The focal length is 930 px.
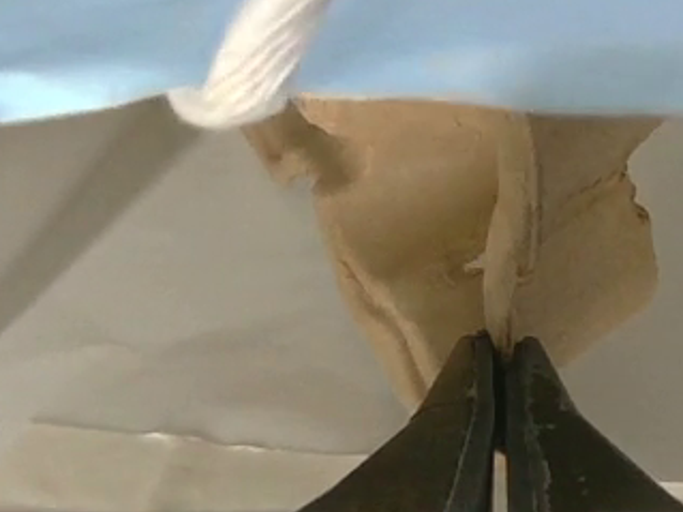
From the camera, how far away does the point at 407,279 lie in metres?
0.149

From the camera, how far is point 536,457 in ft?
0.301

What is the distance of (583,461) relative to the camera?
0.295ft

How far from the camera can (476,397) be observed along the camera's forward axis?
11.2cm

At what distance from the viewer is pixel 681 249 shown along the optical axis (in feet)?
0.920

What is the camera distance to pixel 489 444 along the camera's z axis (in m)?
0.100

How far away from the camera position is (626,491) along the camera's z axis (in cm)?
8.1

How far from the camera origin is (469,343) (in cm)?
13.6
